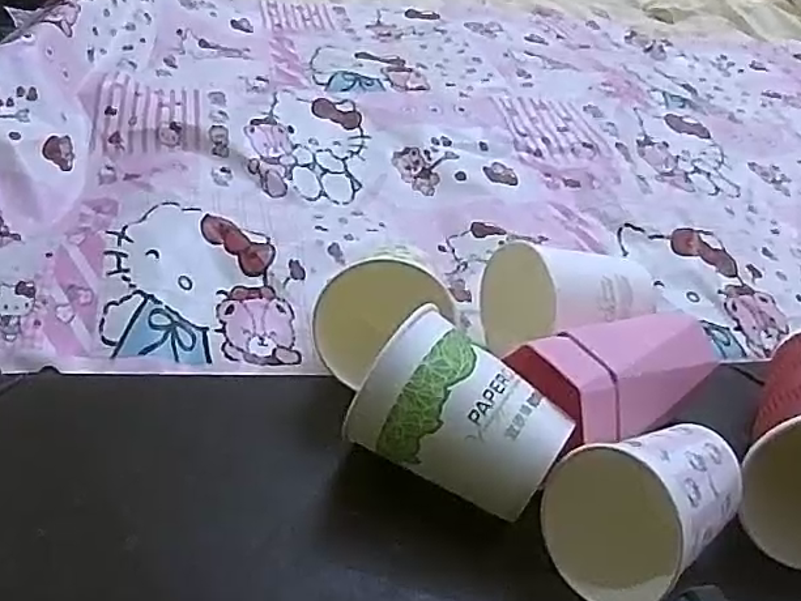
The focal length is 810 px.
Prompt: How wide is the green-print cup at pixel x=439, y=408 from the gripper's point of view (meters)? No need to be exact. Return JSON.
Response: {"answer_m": 0.06}

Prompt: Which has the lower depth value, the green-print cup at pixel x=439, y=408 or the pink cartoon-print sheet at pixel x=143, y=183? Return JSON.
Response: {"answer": "green-print cup"}

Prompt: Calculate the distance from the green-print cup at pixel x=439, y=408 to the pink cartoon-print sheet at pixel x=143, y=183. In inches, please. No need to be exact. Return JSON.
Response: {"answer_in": 12}

